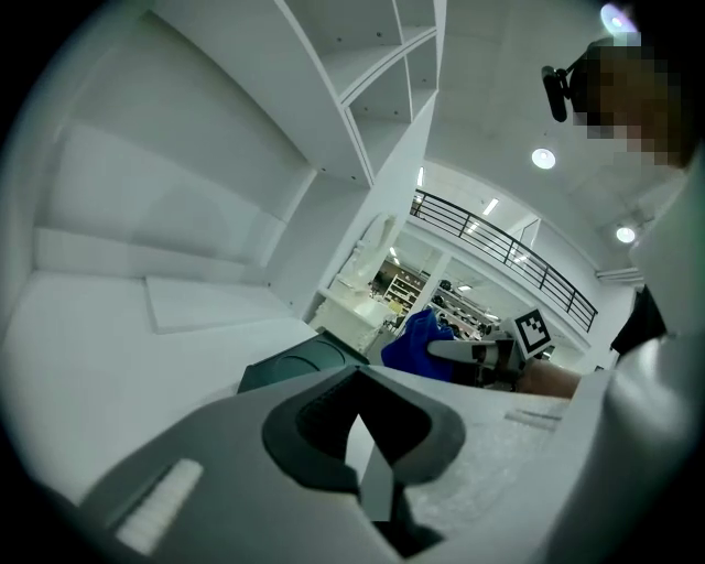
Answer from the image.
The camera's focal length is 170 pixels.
closest to cam between point column 430, row 210 and point column 343, row 232? Reply in plain English.

Point column 343, row 232 is closer.

Give me the range from the camera to the railed mezzanine located at column 496, row 236. Give it in meters. Reply in plain English.

About 3.31 m from the camera.

how far away is point column 404, row 155 from the camera in this shot
Give it in meters. Reply in plain English.

Estimated at 1.07 m.

